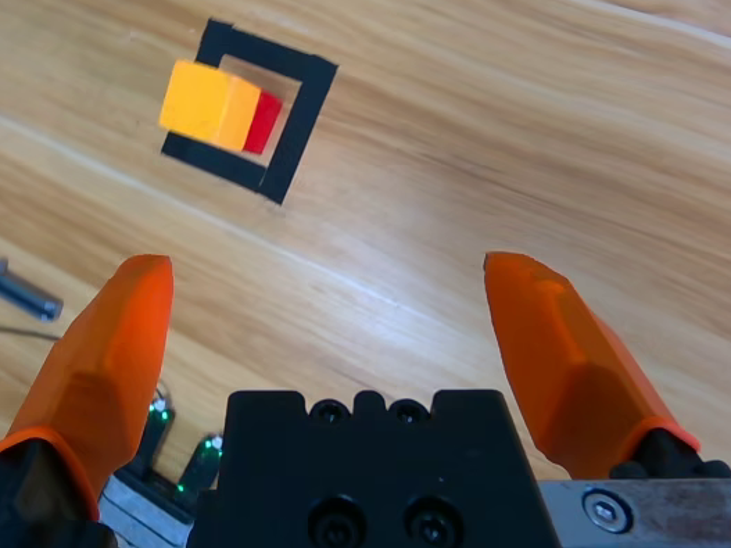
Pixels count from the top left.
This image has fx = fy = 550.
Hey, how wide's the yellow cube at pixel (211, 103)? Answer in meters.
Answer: 0.052 m
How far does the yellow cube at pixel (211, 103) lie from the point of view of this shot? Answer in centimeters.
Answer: 30.5 cm
